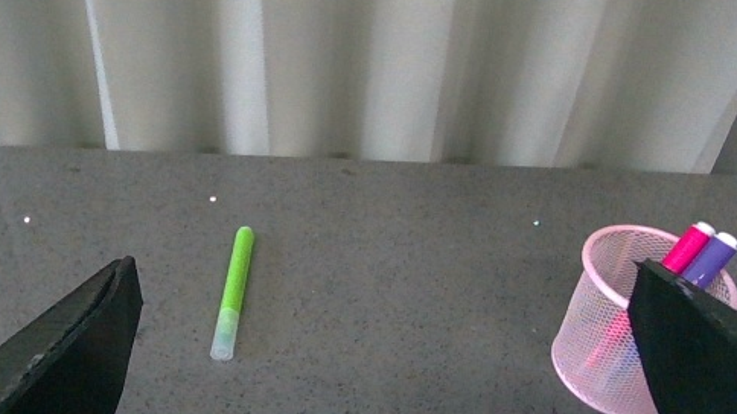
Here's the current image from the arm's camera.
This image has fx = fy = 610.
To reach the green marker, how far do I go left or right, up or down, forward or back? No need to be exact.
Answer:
0.08 m to the left, 0.26 m down and 0.23 m forward
